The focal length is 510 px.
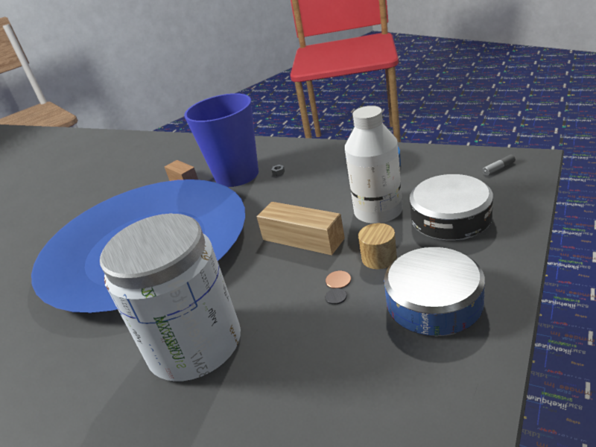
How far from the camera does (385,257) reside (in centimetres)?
50.7

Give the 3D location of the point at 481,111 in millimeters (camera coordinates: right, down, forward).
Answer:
(913, -557, 2532)

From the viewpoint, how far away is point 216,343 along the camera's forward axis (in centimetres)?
43.0

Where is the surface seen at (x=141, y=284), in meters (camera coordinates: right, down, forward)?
(-0.116, 0.045, 0.378)

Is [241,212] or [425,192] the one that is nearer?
[425,192]

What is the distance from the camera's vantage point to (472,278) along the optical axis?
43.1 centimetres

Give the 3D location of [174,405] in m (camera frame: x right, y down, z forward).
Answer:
(-0.102, 0.151, 0.423)

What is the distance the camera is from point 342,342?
17.54 inches

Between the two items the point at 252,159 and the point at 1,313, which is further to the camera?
the point at 252,159

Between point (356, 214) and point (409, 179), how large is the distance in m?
0.100

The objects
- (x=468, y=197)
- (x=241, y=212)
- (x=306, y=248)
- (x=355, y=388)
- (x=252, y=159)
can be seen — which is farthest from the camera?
(x=252, y=159)

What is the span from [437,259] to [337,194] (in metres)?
0.214

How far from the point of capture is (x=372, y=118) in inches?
20.58

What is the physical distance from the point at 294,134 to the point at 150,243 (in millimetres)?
2364

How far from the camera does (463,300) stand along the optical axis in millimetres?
413

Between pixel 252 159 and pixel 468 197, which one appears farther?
pixel 252 159

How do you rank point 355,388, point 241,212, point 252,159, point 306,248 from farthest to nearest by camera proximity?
point 252,159 → point 241,212 → point 306,248 → point 355,388

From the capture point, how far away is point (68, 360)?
490 mm

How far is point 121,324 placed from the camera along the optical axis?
0.518m

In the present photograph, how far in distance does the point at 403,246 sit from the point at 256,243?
0.168m

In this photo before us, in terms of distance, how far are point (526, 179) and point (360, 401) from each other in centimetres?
35.3

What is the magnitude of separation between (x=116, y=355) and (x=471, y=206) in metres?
0.377

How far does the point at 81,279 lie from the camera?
0.585 metres
